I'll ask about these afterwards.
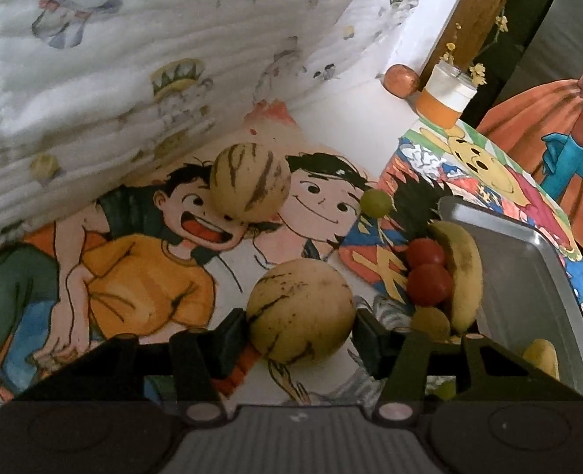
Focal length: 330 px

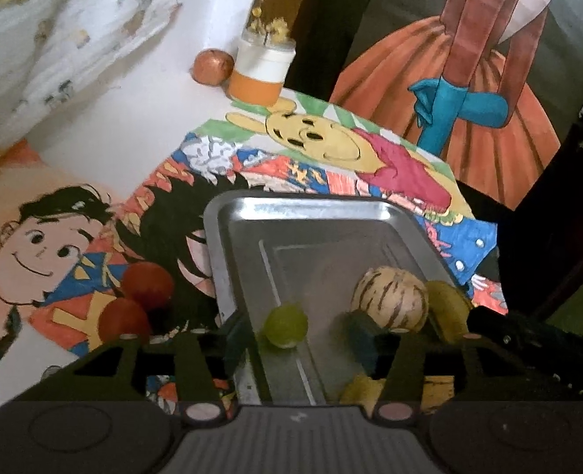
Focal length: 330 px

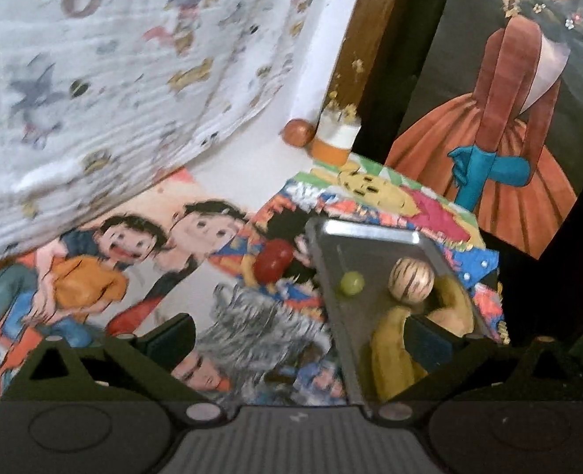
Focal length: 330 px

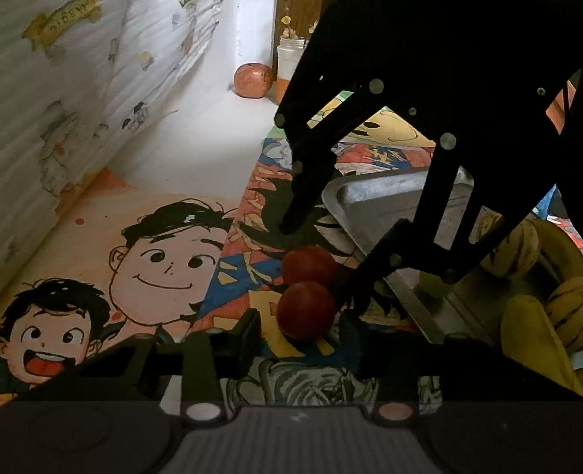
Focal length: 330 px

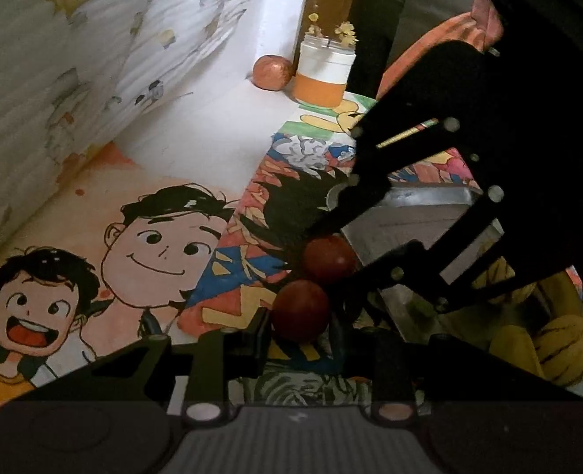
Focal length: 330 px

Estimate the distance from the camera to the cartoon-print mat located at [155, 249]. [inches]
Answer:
7.8
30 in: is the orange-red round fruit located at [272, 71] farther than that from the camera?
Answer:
no
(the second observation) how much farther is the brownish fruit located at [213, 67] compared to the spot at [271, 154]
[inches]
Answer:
4.3
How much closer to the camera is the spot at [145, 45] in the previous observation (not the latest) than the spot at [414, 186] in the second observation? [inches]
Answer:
6.5
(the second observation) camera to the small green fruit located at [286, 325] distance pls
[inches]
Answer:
7.3
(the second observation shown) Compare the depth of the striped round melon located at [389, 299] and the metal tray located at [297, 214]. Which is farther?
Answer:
metal tray
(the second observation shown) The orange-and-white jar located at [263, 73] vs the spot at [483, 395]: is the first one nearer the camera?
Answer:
no
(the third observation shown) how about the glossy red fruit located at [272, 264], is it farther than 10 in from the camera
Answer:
yes
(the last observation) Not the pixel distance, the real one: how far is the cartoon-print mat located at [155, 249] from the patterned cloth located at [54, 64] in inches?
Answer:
5.3
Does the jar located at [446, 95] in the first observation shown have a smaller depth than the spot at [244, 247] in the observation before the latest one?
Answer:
no
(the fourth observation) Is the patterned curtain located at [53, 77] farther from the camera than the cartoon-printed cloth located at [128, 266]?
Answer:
no
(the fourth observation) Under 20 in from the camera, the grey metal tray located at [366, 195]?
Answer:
yes
